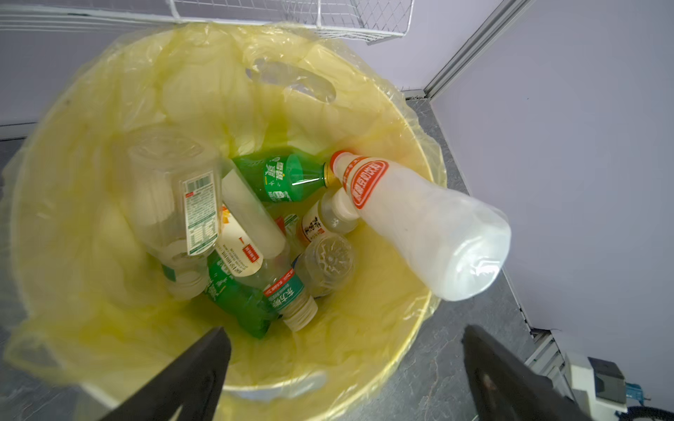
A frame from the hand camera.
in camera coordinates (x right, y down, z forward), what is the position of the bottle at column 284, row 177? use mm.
(-72, -36, 302)
